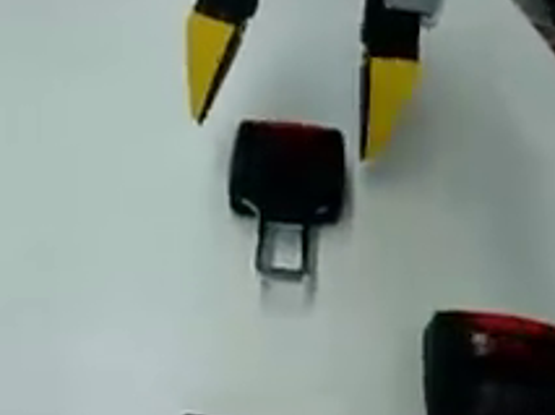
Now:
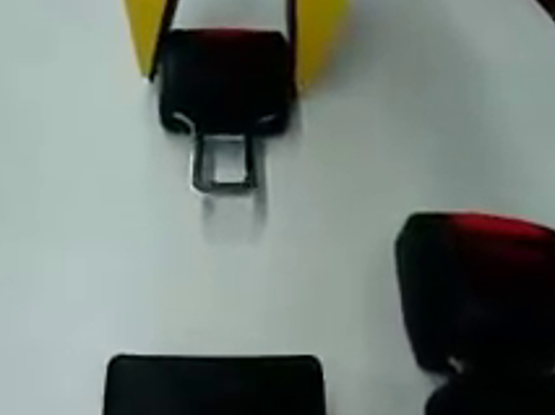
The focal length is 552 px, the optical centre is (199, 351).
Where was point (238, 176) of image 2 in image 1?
[294, 263]
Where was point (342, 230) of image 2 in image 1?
[380, 315]
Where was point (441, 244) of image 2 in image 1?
[461, 339]
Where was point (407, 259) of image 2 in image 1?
[432, 348]
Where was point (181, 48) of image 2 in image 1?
[252, 140]
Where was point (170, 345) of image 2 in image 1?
[224, 405]
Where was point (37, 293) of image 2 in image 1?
[112, 347]
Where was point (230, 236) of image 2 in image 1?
[283, 313]
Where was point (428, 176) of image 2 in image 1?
[461, 267]
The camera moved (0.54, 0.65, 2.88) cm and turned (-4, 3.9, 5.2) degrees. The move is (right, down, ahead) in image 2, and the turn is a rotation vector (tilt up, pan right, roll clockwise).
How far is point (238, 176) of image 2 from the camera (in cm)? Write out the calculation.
Match in image 1: (294, 263)
Lens distortion: too large to triangulate
Depth ≈ 19.0 cm
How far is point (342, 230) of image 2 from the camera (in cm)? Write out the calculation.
Match in image 1: (380, 315)
Lens distortion: too large to triangulate
Depth ≈ 18.0 cm
